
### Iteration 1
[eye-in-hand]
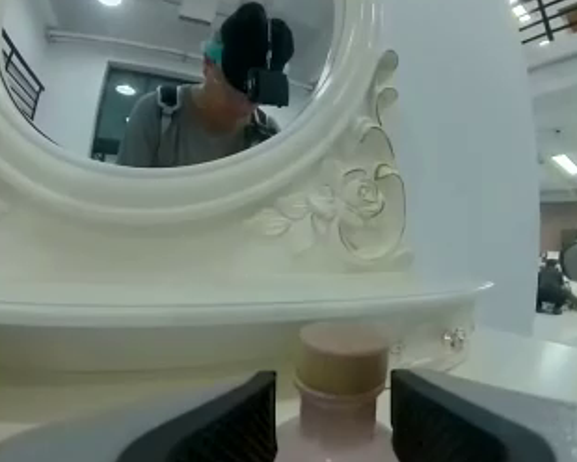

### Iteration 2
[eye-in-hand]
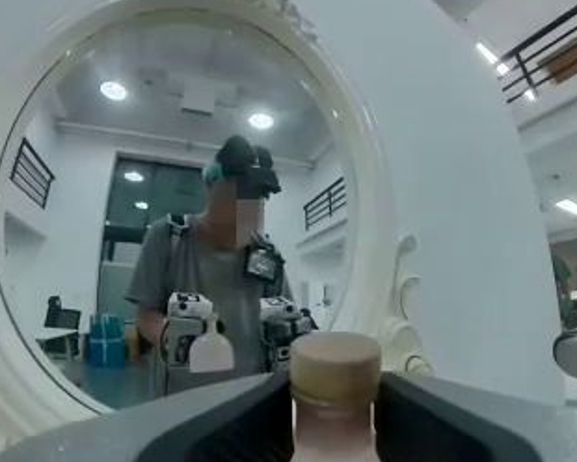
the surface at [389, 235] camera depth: 36.9cm
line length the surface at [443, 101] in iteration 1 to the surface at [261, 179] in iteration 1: 38.7cm
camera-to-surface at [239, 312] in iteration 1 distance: 17.2cm
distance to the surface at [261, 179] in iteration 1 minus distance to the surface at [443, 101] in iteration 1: -15.2cm
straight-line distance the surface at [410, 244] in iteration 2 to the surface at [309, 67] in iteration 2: 32.7cm
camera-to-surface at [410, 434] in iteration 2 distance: 7.6cm
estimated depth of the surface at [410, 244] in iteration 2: 37.9cm
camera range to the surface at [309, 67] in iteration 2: 42.6cm
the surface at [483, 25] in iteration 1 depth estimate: 54.1cm
